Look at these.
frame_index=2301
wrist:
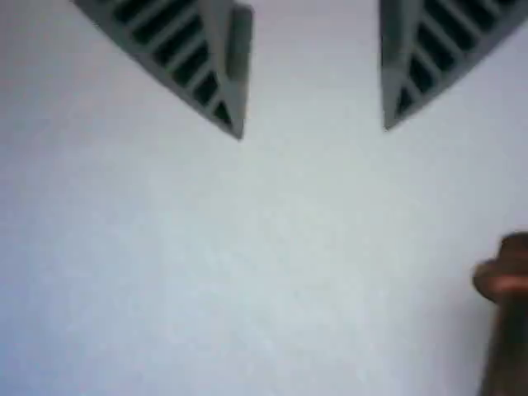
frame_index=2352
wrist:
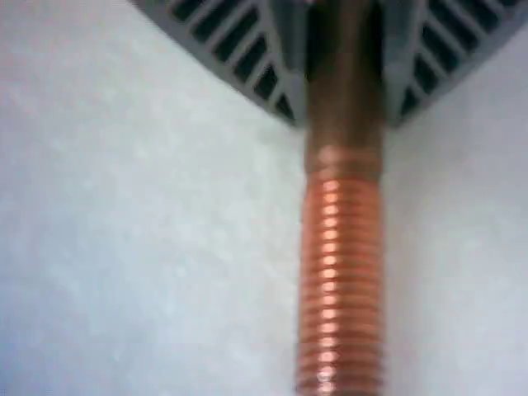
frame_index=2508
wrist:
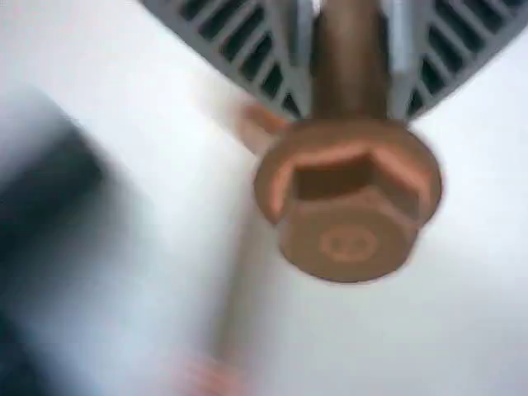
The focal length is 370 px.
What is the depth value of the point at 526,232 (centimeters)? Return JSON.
{"value_cm": 18}
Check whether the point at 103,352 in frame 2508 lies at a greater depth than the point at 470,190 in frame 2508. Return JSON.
{"value": true}
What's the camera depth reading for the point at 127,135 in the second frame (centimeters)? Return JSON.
{"value_cm": 10}
